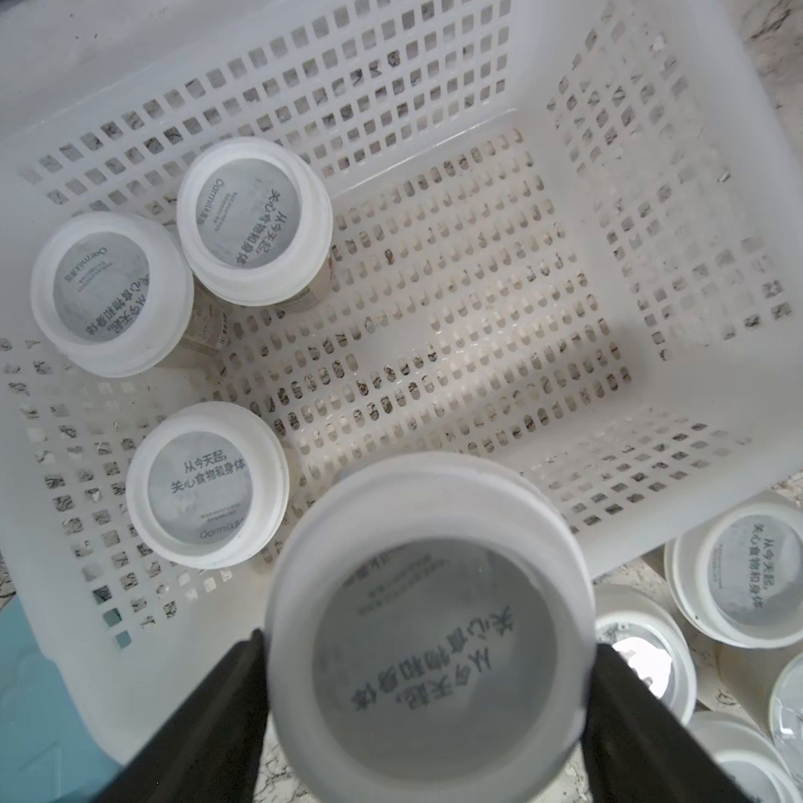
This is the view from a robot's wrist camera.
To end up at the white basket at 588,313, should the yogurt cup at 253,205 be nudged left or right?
Right.
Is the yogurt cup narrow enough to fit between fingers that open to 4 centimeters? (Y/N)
N.
